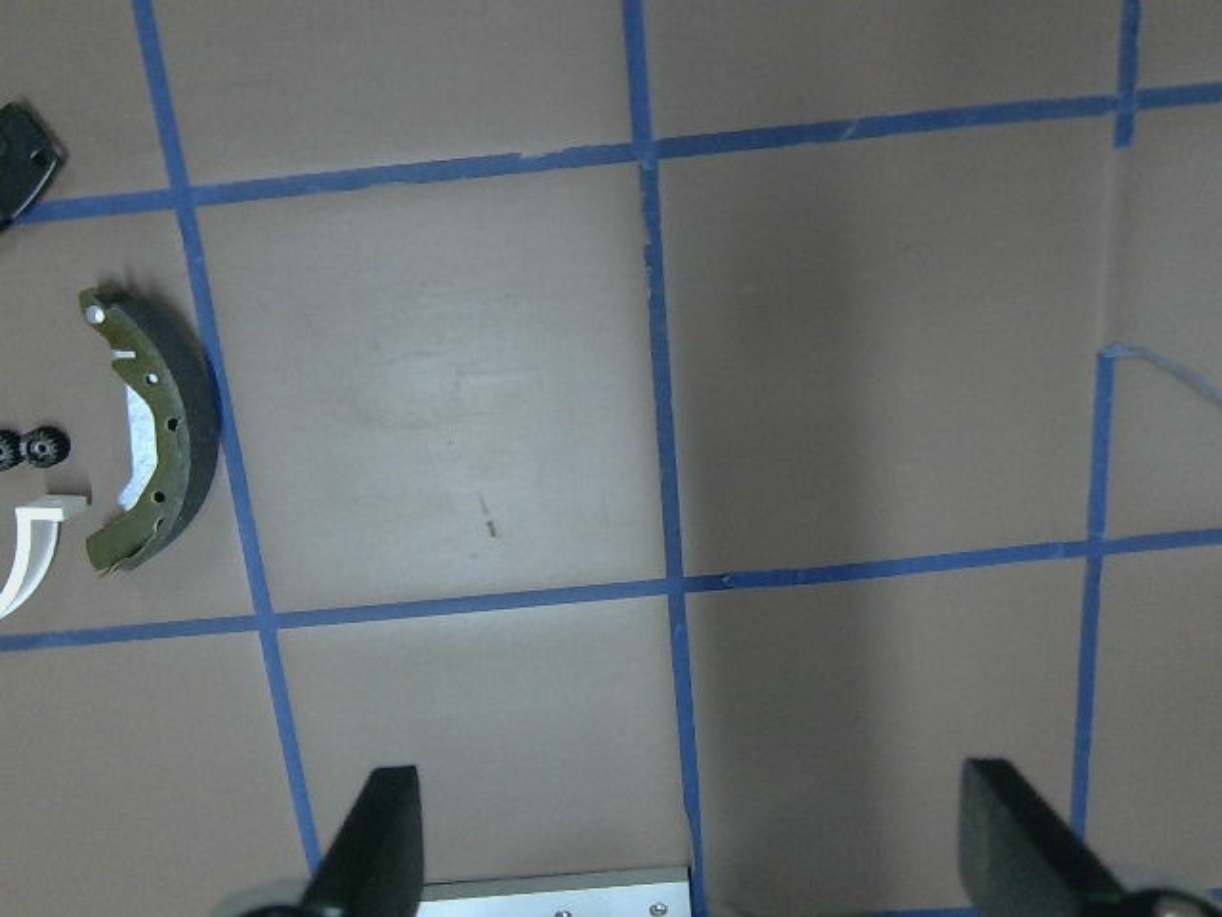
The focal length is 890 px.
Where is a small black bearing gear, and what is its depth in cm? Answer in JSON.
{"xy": [44, 447], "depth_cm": 48.3}
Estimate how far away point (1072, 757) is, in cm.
53.8
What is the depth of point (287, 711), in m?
0.530
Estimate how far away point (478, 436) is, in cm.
48.6
